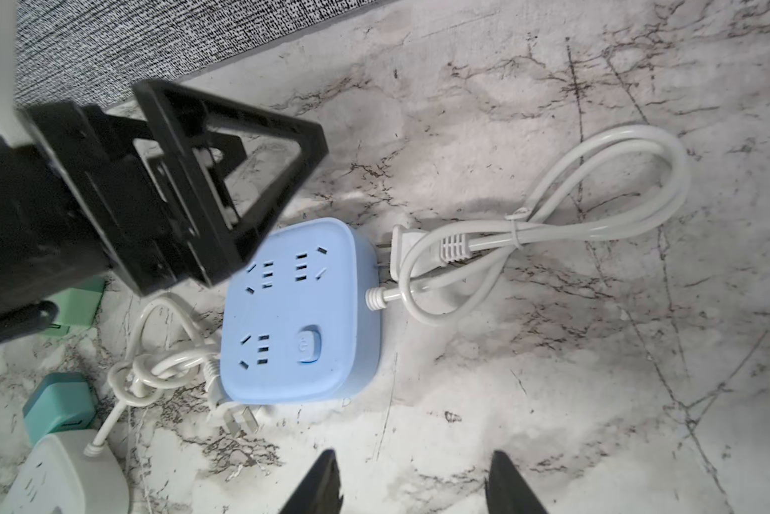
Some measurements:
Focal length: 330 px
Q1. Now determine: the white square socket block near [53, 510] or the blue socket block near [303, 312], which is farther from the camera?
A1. white square socket block

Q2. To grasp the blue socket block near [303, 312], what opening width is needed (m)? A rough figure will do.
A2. 0.10

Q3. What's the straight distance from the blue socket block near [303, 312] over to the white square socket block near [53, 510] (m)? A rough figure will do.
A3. 0.23

